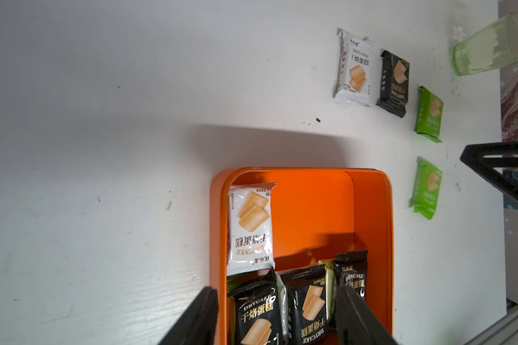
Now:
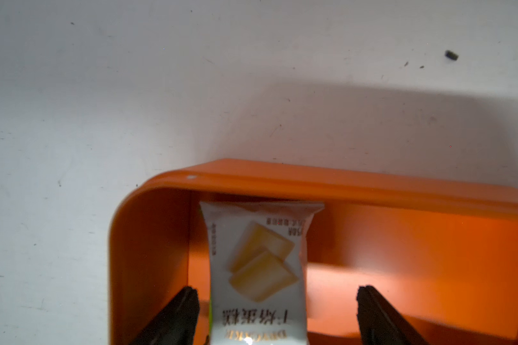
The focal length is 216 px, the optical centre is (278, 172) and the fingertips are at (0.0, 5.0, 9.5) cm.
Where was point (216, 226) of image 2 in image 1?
[233, 194]
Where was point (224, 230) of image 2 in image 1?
[237, 196]
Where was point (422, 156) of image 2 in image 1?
[314, 160]
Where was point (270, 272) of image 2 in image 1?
[257, 215]
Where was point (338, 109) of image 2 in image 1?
[280, 141]
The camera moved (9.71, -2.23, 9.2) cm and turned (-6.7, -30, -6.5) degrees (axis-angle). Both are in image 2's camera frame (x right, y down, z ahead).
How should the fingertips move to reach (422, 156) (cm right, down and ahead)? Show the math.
Match in image 1: (314, 160)
Lens distortion: small
Corrected for the turn = (314, 160) rotated by (6.7, 30, 6.5) degrees = (461, 140)
Parallax in x = 461 - 422 = 39 px
Pixels from centre = 461 - 278 = 183 px
Depth = (focal length × move right - pixels from centre × move ahead) / parallax = (216 × 9.71 - 183 × 9.2) / 39 = (2097.36 - 1683.6) / 39 = 413.76 / 39 = 10.6 cm
Right of the camera = (x - centre x) × depth / focal length = (422 - 278) × 10.6 / 216 = 7.1 cm
Down from the camera = (y - centre y) × depth / focal length = (156 - 172) × 10.6 / 216 = -0.8 cm
Offset = (right, down, depth) - fingertips = (7.1, -0.8, 10.6) - (0.0, 5.0, 9.5) = (7.1, -5.8, 1.1) cm
Between the fingers? no
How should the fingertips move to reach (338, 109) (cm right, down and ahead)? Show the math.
Match in image 1: (280, 141)
Lens distortion: small
Corrected for the turn = (280, 141) rotated by (6.7, 30, 6.5) degrees = (413, 114)
Parallax in x = 413 - 338 = 75 px
Pixels from centre = 413 - 278 = 135 px
Depth = (focal length × move right - pixels from centre × move ahead) / parallax = (216 × 9.71 - 135 × 9.2) / 75 = (2097.36 - 1242) / 75 = 855.36 / 75 = 11.4 cm
Right of the camera ≈ 3.2 cm
Down from the camera ≈ -3.2 cm
Offset = (right, down, depth) - fingertips = (3.2, -3.2, 11.4) - (0.0, 5.0, 9.5) = (3.2, -8.2, 1.9) cm
Between the fingers? no
